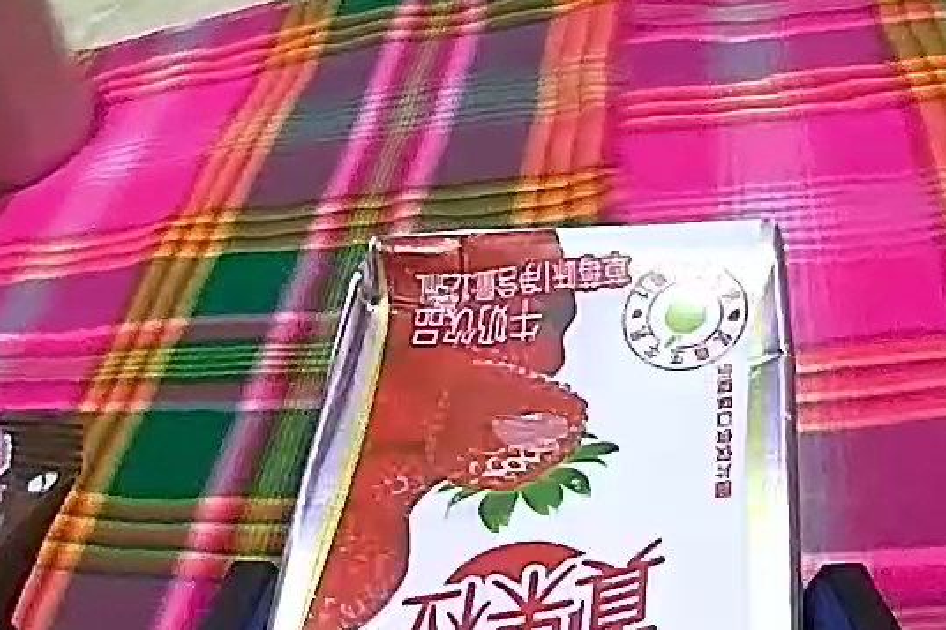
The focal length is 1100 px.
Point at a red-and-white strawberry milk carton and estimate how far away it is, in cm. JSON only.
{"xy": [544, 528], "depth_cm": 10.6}
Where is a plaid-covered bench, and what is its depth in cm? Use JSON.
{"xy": [706, 103], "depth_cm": 36.6}
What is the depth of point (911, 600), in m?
0.213
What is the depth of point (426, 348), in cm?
12.3
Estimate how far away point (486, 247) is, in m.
0.131
